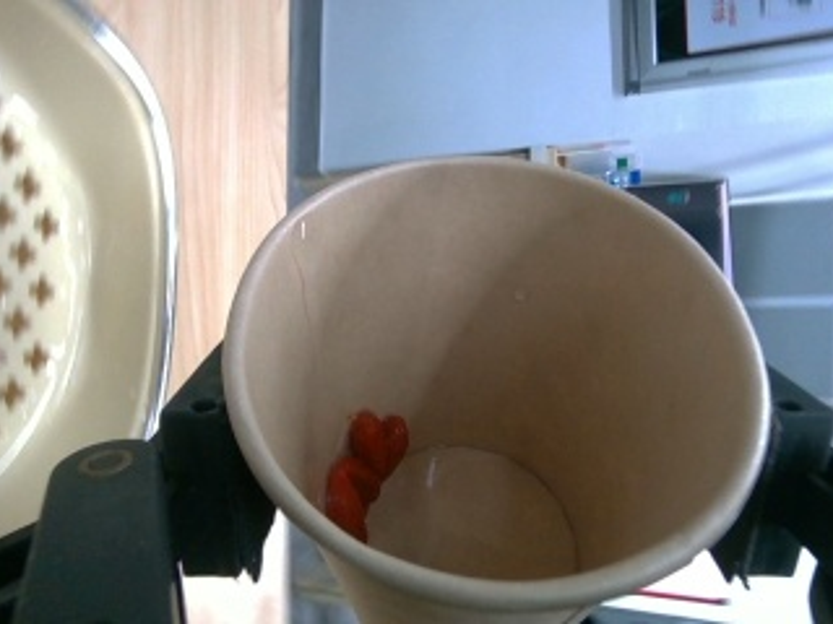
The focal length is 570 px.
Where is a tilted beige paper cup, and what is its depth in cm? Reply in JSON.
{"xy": [495, 391], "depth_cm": 14.3}
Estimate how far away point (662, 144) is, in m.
1.434
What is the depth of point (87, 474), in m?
0.063
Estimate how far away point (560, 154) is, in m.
1.475
